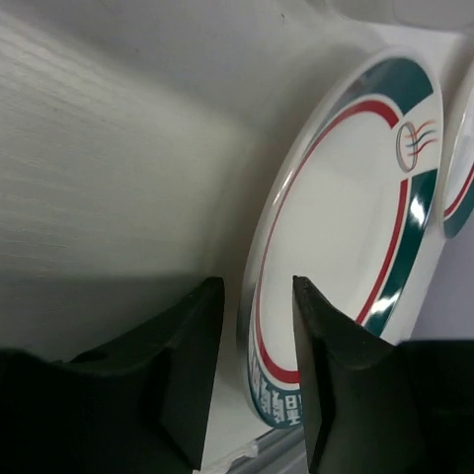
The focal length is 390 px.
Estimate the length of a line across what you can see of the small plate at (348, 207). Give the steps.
Physical size ~ 17.5 cm
Edge pixels: (268, 422), (407, 51)
Apparent size = sqrt((407 - 268)**2 + (422 - 51)**2) = 396 px
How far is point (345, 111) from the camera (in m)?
0.16
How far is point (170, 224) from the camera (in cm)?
11.8
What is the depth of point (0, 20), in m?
0.07
